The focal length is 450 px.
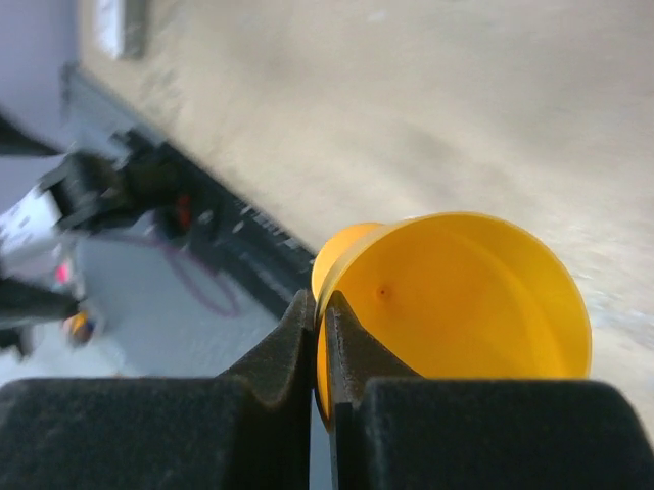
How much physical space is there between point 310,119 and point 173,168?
0.234 metres

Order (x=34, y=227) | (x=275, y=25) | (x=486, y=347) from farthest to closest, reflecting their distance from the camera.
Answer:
(x=34, y=227) > (x=275, y=25) > (x=486, y=347)

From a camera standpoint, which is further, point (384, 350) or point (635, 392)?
point (635, 392)

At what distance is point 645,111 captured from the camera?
0.264 metres

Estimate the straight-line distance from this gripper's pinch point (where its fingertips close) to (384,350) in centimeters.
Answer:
5.9

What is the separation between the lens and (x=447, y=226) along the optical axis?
13.8 centimetres

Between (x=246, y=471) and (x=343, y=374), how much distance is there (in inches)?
1.64

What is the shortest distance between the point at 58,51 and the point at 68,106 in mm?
88

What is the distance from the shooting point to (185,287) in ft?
2.149

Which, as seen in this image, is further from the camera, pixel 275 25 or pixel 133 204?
pixel 133 204

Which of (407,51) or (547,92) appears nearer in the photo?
(547,92)

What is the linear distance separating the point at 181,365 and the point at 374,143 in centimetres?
54.2

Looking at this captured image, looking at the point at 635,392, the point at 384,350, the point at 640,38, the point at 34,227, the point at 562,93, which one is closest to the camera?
the point at 384,350

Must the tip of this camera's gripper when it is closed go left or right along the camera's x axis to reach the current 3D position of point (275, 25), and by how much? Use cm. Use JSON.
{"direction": "left", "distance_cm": 4.6}

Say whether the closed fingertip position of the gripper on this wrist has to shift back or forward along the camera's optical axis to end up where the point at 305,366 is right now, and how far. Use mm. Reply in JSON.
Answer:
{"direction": "back", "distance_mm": 58}

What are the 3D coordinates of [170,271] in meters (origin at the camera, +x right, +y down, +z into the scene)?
(-0.238, 0.039, 0.670)

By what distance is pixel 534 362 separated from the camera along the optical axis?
14.0 centimetres

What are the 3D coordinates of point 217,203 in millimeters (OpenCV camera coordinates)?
(-135, -51, 544)

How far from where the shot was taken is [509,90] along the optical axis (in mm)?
308

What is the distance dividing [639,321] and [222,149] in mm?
433

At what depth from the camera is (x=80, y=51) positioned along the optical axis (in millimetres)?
658

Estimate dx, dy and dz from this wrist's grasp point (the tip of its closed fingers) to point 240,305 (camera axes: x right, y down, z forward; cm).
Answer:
(-11.1, 6.2, 43.0)

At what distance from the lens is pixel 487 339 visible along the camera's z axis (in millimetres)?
149

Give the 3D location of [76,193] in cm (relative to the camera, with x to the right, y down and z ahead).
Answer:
(-26.9, -5.5, 47.2)

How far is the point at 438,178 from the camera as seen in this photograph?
36.0 centimetres

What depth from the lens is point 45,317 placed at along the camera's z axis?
0.243m

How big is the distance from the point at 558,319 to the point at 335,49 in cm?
32.2
